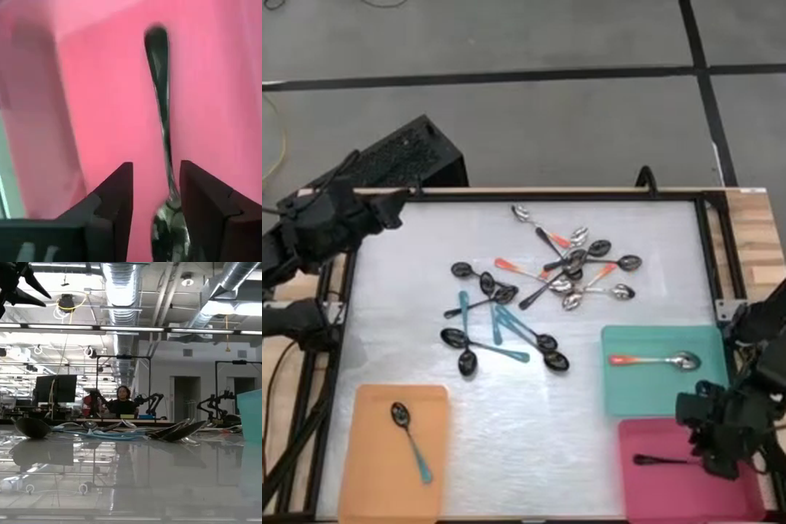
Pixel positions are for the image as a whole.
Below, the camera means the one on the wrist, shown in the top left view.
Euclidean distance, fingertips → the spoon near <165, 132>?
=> ~8.0 centimetres
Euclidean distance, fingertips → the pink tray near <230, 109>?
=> ~8.9 centimetres
